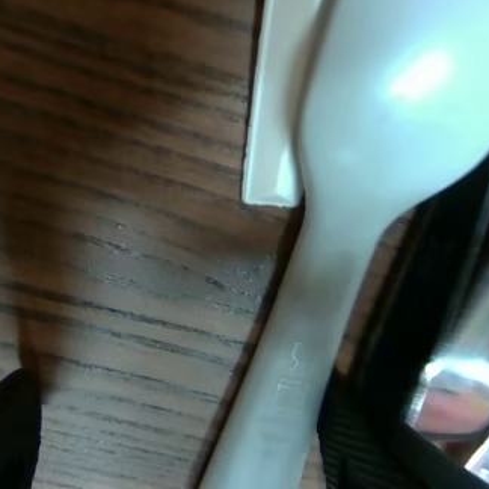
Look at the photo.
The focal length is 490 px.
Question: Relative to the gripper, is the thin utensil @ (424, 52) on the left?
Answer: nope

